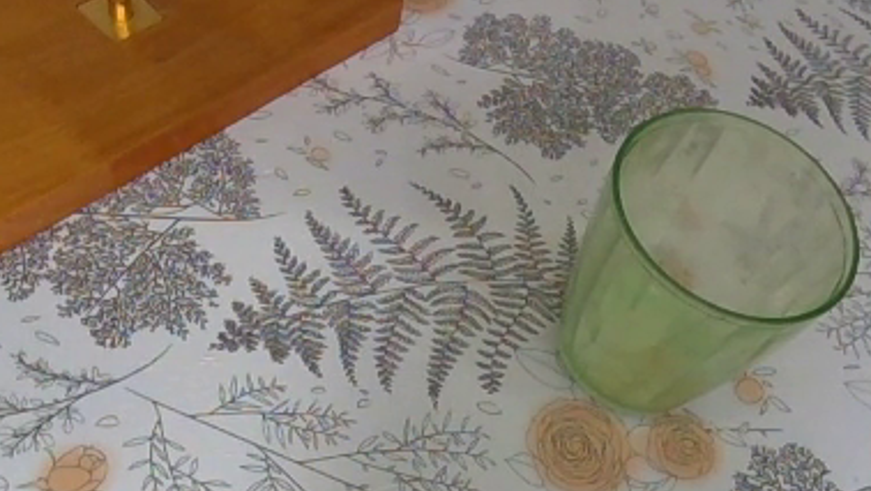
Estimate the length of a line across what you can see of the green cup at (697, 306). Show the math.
Real size: about 10.5 cm
Edge pixels: (654, 411), (771, 130)
Size in the image = sqrt((771 - 654)^2 + (411 - 130)^2) = 304 px
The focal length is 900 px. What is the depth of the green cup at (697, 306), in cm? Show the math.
Distance = focal length * real size / size in the image = 900 * 10.5 / 304 = 31.1 cm
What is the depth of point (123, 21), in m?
0.360
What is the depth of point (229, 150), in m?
0.364
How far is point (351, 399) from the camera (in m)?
0.325
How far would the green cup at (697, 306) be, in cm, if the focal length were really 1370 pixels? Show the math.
Distance = focal length * real size / size in the image = 1370 * 10.5 / 304 = 47.3 cm
